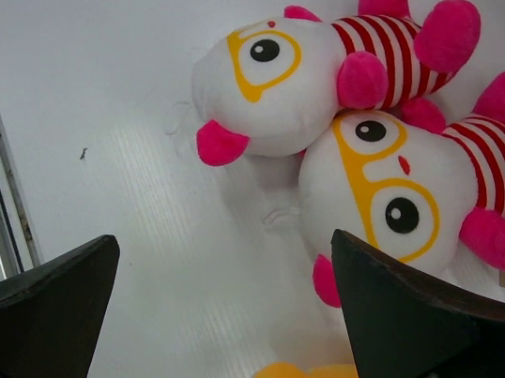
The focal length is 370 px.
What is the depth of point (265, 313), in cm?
30.6
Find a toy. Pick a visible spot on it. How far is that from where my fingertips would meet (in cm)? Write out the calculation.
Where the fingertips would meet: pixel (223, 242), depth: about 14.9 cm
Toy: pixel (270, 85), depth: about 23.1 cm
Ahead = object depth - fingertip depth = 23.1 - 14.9 = 8.2 cm
Right of the fingertips: about 2.7 cm
Down from the fingertips: about -8.7 cm
Total distance = sqrt(ahead^2 + right^2 + down^2) = sqrt(8.2^2 + 2.7^2 + (-8.7)^2) = 12.3 cm
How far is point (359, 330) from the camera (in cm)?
11.6
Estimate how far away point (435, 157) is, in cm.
23.1
